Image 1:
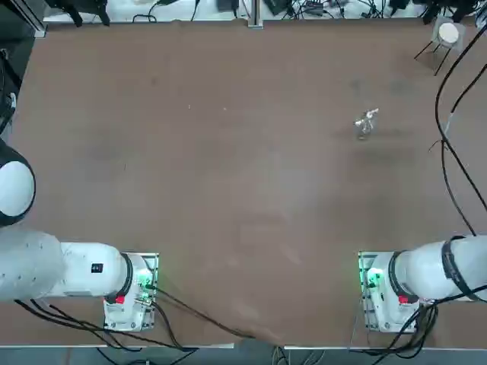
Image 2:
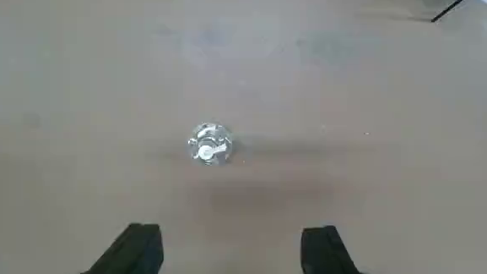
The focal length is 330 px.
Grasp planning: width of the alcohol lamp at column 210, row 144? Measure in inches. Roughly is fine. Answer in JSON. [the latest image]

{"value_in": 3}

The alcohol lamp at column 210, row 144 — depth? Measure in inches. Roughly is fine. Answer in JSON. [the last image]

{"value_in": 24}

